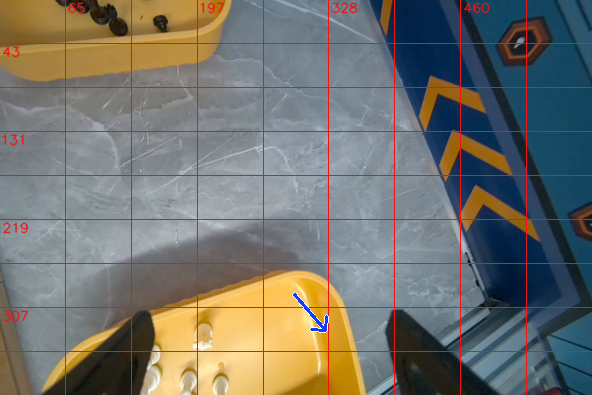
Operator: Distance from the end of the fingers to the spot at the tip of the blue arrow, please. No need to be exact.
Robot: About 8 inches
